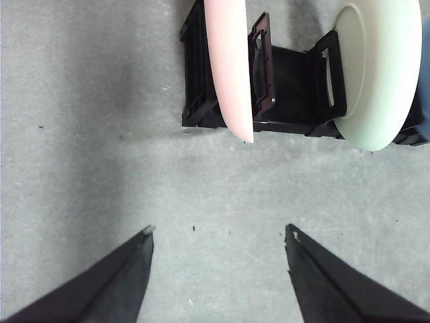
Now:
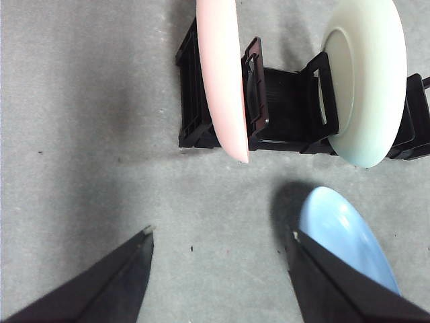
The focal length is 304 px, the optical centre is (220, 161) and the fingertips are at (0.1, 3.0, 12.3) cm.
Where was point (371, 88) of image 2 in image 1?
[383, 68]
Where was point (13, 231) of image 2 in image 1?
[14, 206]
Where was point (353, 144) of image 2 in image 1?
[359, 127]
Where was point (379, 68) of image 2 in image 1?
[392, 47]
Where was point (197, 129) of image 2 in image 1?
[201, 107]
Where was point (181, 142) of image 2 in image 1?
[185, 121]
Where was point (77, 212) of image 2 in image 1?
[78, 189]
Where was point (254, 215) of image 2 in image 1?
[257, 197]
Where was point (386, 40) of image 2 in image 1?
[401, 17]
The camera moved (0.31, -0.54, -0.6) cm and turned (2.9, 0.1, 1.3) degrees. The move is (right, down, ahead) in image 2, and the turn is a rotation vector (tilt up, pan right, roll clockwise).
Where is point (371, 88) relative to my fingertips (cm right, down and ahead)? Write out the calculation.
Match in image 1: (383, 68)
Lens distortion: small
With the camera's turn undone = (383, 68) rotated by (-2.9, -0.1, -1.3) degrees = (378, 81)
Shift in x = 378 - 371 = 7 px, too small to triangulate
Estimated depth ≈ 27.5 cm
Right of the camera = (x - centre x) × depth / focal length = (371 - 220) × 27.5 / 304 = 13.7 cm
Down from the camera = (y - centre y) × depth / focal length = (88 - 161) × 27.5 / 304 = -6.6 cm
From the fingertips = (right, down, depth) - fingertips = (13.7, -6.6, 27.5) - (0.1, 3.0, 12.3) = (13.6, -9.6, 15.2) cm
Between the fingers? no
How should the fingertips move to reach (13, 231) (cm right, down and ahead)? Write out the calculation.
Match in image 1: (14, 206)
Lens distortion: small
With the camera's turn undone = (14, 206) rotated by (-2.9, -0.1, -1.3) degrees = (13, 227)
Shift in y = 227 - 231 = -4 px, too small to triangulate
Estimated depth ≈ 27.6 cm
Right of the camera ≈ -18.6 cm
Down from the camera ≈ 6.2 cm
From the fingertips = (right, down, depth) - fingertips = (-18.6, 6.2, 27.6) - (0.1, 3.0, 12.3) = (-18.7, 3.2, 15.3) cm
Between the fingers? no
